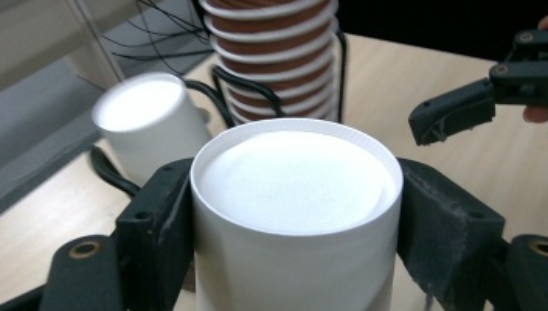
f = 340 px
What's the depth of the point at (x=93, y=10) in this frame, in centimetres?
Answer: 133.5 centimetres.
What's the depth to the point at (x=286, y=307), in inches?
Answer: 3.1 inches.
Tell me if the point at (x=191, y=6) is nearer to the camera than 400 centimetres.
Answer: Yes.
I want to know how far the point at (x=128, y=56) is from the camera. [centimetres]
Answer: 184.6 centimetres.
